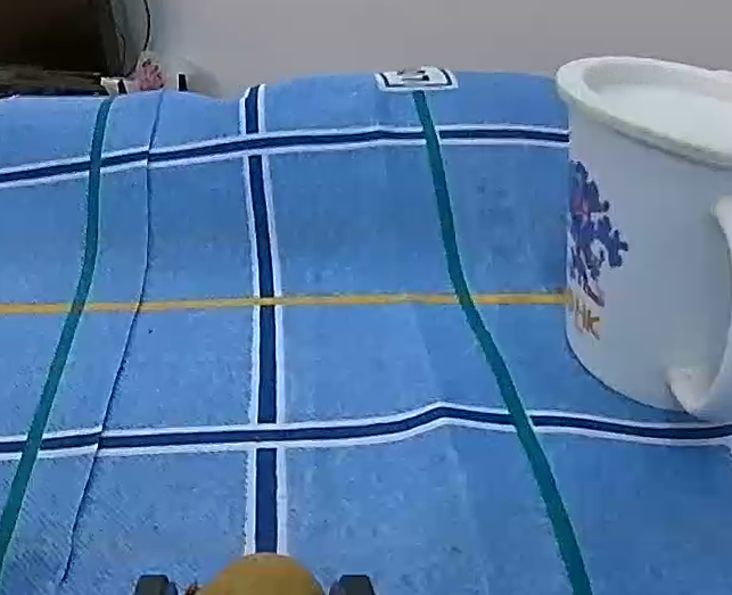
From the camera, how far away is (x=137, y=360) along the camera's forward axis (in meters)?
0.238

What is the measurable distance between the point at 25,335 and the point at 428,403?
157mm

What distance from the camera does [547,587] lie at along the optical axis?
15.0 centimetres

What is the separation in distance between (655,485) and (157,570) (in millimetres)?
142

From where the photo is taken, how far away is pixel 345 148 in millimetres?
302

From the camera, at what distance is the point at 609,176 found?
0.644 feet

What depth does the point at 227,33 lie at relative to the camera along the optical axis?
1539mm

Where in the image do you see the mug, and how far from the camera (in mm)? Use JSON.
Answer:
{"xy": [684, 237], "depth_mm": 184}

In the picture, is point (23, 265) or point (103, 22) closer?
point (23, 265)

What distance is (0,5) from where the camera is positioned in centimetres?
176.5

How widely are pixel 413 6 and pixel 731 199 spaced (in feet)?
3.939

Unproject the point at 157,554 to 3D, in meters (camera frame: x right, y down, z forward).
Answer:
(-0.053, 0.066, 0.165)

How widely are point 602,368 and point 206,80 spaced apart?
5.235ft

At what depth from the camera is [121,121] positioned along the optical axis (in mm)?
316

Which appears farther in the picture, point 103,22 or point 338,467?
point 103,22

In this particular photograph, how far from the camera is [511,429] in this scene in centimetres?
20.2

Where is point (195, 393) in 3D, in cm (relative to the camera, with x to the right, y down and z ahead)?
(-5.5, 3.1, 22.1)
